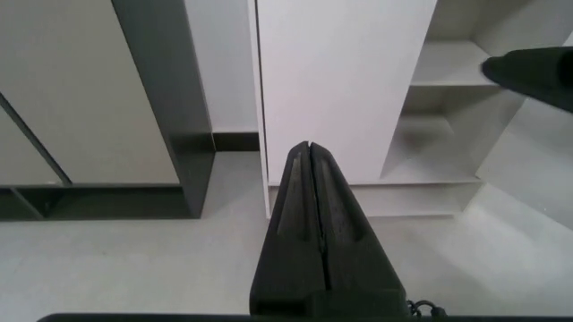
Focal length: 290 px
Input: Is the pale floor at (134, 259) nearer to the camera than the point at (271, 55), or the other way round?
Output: the point at (271, 55)
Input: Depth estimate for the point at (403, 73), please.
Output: 44.1 cm
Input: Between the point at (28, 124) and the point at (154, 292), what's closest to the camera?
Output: the point at (28, 124)
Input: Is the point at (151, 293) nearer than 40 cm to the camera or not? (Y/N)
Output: N
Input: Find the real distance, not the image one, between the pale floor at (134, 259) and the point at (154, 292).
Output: 9.5 cm
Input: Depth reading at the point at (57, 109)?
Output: 47.6 cm
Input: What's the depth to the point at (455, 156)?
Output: 64.9 cm
